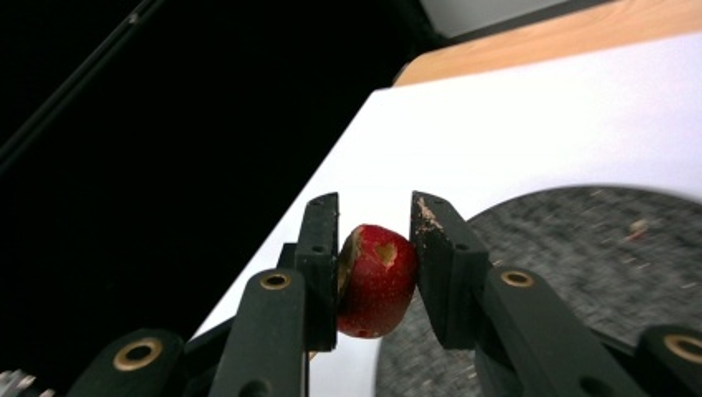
* **the black round plate at (580, 265) camera depth (cm):** 19.6
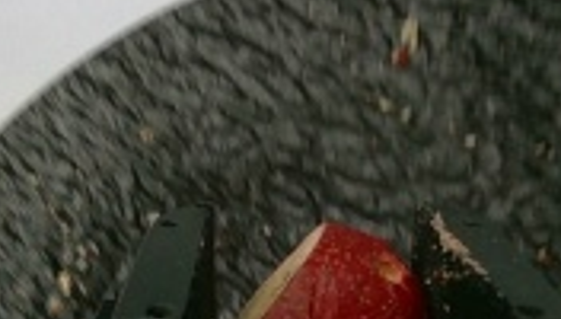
* **the spot at pixel (106, 68) camera depth (cm):** 20.8
